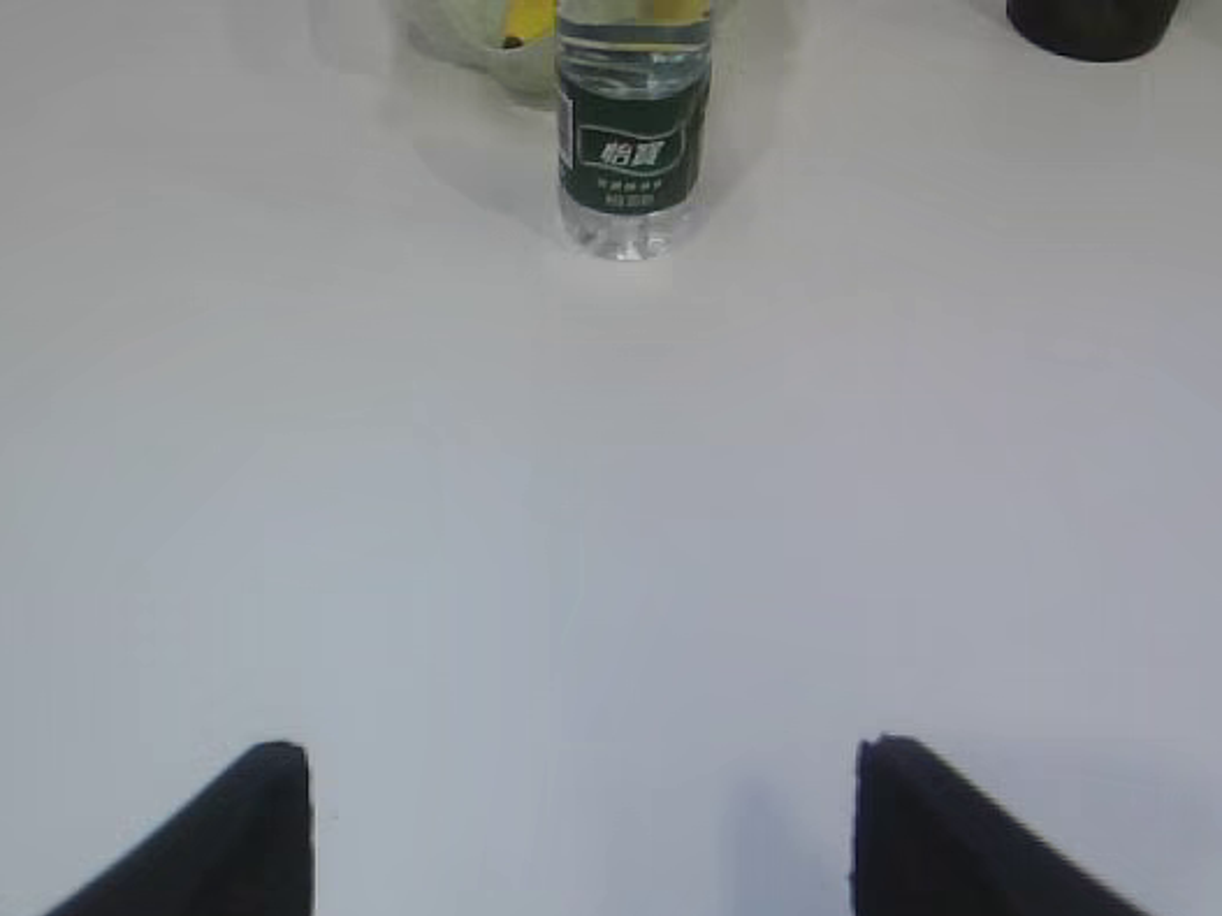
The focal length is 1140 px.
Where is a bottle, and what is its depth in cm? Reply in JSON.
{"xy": [631, 56], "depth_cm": 41.3}
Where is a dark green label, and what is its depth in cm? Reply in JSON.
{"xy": [631, 151], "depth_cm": 44.1}
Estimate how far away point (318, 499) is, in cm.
41.5
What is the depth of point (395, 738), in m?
0.362
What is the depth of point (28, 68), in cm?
56.9
